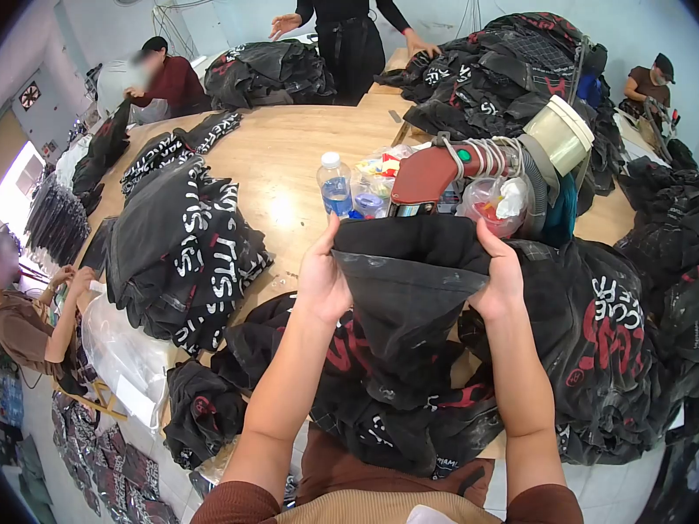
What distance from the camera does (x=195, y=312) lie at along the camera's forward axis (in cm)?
48.0

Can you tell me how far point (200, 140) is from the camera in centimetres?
94.9

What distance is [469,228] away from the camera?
276 mm

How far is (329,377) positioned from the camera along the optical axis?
0.445 meters

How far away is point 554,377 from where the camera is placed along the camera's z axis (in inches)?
12.34

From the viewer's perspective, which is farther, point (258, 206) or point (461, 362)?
point (258, 206)

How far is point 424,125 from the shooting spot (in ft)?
2.406

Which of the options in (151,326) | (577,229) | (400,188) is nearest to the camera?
(400,188)

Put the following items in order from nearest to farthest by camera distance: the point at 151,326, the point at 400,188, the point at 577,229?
the point at 400,188, the point at 151,326, the point at 577,229

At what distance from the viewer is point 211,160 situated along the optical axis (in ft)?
2.892

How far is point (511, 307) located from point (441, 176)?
0.552ft

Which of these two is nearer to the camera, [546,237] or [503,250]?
[503,250]

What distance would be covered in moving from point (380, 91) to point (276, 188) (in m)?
0.700

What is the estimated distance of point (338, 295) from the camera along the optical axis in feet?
0.998

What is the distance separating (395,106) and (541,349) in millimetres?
926

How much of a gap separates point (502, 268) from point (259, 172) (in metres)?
0.745

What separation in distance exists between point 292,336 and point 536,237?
0.502 meters

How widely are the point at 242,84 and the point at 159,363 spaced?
3.617 ft

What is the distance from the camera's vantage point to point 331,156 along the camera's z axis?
1.439 feet

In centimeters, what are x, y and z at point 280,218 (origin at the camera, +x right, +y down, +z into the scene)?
(-17.7, -11.2, 67.2)

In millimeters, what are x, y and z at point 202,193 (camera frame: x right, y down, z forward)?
(-303, -139, 483)

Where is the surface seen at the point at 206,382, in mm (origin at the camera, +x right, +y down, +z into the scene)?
(-250, 210, 390)
